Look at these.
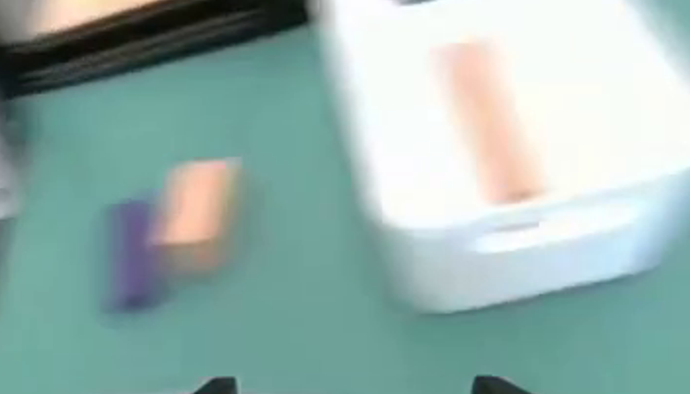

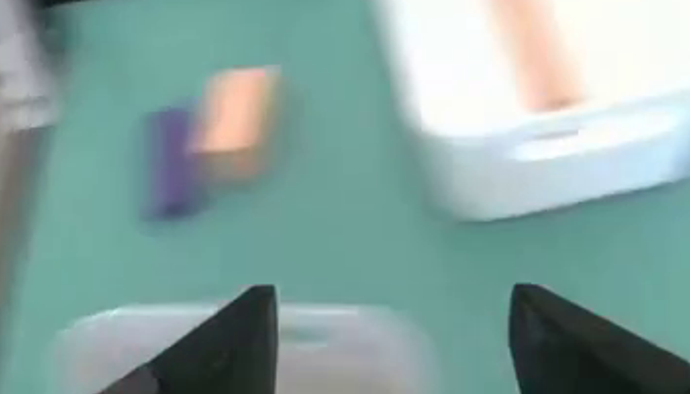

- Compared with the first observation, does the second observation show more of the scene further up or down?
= down
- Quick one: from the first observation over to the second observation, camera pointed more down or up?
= down
